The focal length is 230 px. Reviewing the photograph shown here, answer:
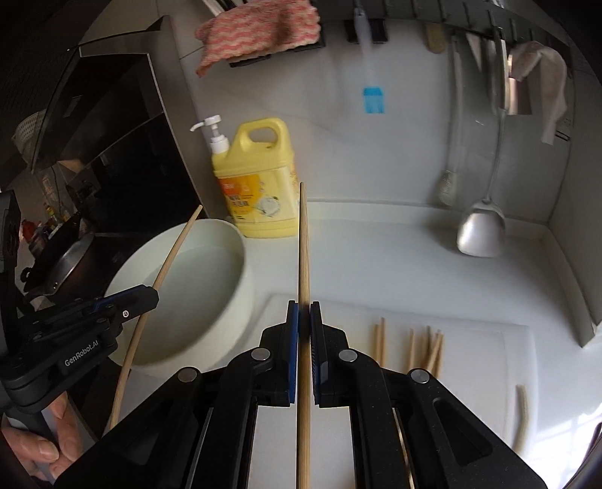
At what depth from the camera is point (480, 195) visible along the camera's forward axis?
1.038 ft

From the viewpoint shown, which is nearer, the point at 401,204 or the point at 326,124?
the point at 326,124

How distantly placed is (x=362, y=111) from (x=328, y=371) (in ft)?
1.206

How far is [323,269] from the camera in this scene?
1.197 ft

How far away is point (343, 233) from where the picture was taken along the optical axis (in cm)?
42.1

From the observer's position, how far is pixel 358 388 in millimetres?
63

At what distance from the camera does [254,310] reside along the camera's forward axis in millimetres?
329

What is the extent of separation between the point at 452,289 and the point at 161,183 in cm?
58.4

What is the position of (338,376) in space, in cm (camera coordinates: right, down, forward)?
(1.3, 4.2, 7.4)

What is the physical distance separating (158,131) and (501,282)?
0.657 m

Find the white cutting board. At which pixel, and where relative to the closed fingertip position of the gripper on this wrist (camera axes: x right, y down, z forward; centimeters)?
[470, 357], offset (19.8, 8.3, 7.2)

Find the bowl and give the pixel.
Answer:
[233,301]

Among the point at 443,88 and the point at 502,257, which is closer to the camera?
the point at 443,88

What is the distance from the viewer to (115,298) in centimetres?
12.8

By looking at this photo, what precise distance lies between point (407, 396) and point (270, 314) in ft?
0.857

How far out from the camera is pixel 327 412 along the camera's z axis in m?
0.200

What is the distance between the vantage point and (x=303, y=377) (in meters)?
0.104

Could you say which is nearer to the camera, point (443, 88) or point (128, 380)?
point (443, 88)

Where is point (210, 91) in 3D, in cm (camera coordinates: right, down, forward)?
(-17.6, -31.7, 33.5)

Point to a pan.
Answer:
(72,263)
